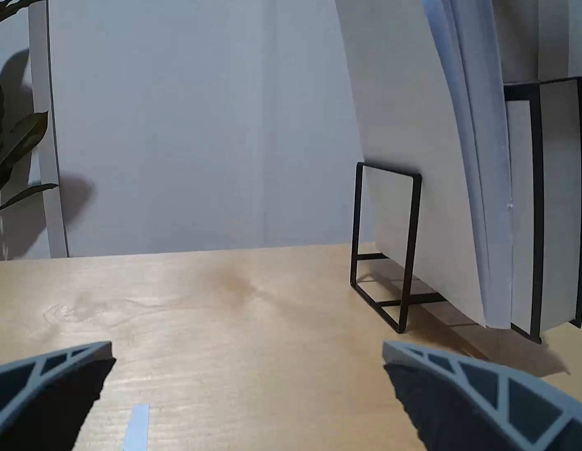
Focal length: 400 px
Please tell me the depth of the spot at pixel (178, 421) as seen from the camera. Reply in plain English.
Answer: From the viewpoint of this photo, the spot at pixel (178, 421) is 232 mm away.
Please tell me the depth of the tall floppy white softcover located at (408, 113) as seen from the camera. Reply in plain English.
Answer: From the viewpoint of this photo, the tall floppy white softcover located at (408, 113) is 311 mm away.
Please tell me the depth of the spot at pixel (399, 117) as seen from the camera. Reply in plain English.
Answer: From the viewpoint of this photo, the spot at pixel (399, 117) is 327 mm away.
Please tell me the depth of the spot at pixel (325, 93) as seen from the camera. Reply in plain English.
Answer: From the viewpoint of this photo, the spot at pixel (325, 93) is 1394 mm away.
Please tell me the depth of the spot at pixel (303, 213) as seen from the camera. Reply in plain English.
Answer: From the viewpoint of this photo, the spot at pixel (303, 213) is 1468 mm away.
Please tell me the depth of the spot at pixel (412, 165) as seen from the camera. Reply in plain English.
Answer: From the viewpoint of this photo, the spot at pixel (412, 165) is 334 mm away.
